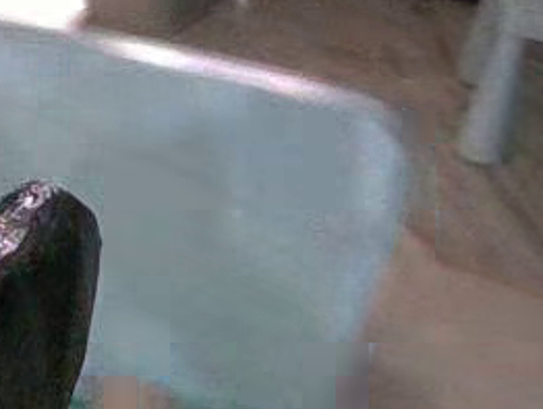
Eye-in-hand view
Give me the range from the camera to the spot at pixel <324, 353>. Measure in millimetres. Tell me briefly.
In camera coordinates, the spot at pixel <324, 353> has a depth of 464 mm.
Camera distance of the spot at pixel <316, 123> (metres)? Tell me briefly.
The range from the camera to the spot at pixel <316, 123> is 0.410 m.
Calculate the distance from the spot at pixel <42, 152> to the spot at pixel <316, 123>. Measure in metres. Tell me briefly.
From the spot at pixel <42, 152> to the spot at pixel <316, 123> it is 0.149 m.
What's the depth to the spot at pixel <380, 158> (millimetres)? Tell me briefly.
The camera is separated from the spot at pixel <380, 158> by 408 mm.
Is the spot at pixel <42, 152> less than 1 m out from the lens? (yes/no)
Yes.
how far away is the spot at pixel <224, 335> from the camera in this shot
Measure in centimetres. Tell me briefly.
The camera sees the spot at pixel <224, 335> at a depth of 47.4 cm.
